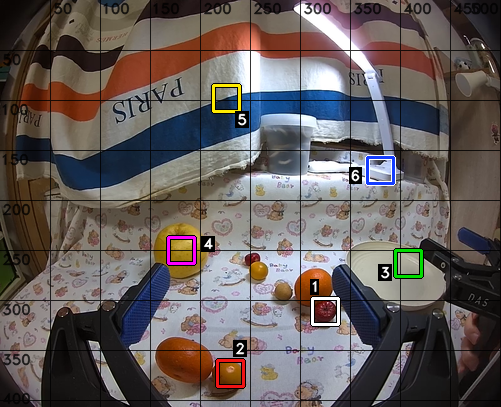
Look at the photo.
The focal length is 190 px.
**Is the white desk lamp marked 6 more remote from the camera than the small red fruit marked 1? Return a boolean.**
true

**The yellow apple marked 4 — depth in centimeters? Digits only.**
24.8

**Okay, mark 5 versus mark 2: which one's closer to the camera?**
mark 2

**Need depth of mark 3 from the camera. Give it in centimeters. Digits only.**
26.2

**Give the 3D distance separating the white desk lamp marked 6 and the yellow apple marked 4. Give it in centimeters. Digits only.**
38.7

